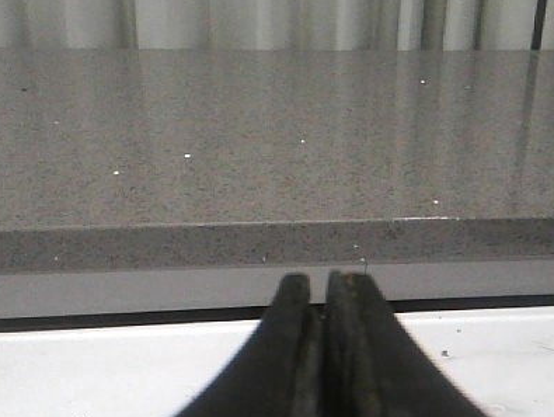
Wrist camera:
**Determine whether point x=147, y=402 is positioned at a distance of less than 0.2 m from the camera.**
no

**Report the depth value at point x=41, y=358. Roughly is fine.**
0.58 m

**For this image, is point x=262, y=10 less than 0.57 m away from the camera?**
no

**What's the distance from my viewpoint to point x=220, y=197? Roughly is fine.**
0.63 m

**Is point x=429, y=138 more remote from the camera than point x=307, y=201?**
yes

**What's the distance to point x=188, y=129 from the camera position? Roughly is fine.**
0.80 m

